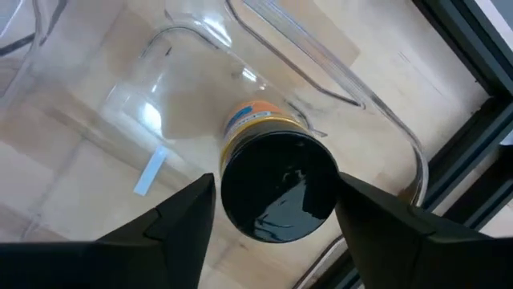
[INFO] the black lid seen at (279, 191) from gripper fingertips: 8mm
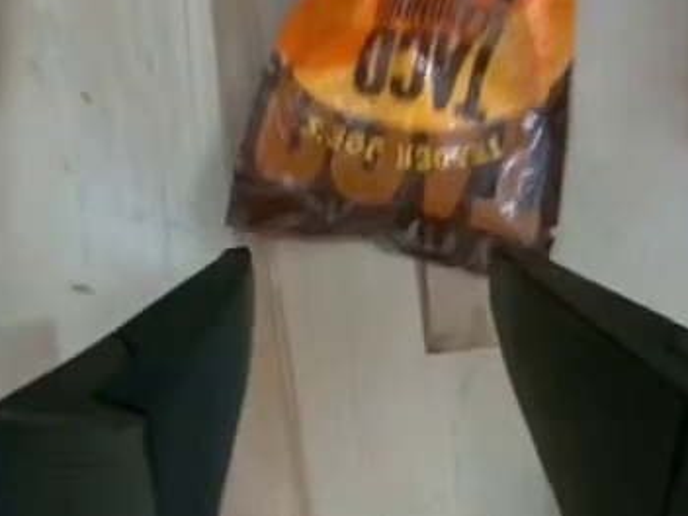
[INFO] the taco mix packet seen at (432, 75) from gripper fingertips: 59mm
